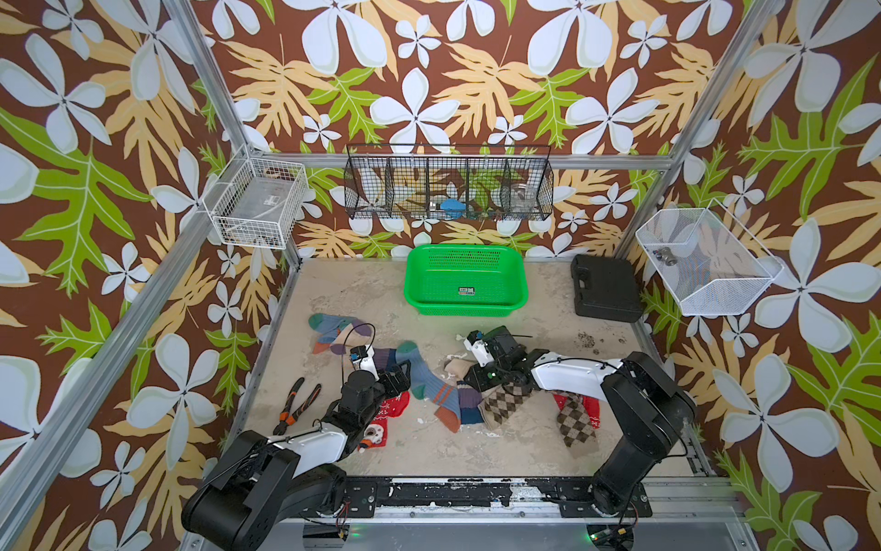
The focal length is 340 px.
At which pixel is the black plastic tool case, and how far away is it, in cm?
(606, 287), 109.6 cm
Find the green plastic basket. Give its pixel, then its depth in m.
(448, 280), 1.167 m
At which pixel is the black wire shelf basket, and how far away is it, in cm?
(432, 181), 99.0 cm
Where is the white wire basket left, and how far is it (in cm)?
(254, 204), 86.2 cm
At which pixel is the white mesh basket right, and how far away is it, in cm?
(709, 262), 83.2 cm
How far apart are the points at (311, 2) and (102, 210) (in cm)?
56.3
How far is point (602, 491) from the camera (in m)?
0.662
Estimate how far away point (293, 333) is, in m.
1.035
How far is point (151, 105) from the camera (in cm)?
63.7
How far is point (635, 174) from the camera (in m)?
1.000
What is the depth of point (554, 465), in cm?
80.5
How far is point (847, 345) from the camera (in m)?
0.542
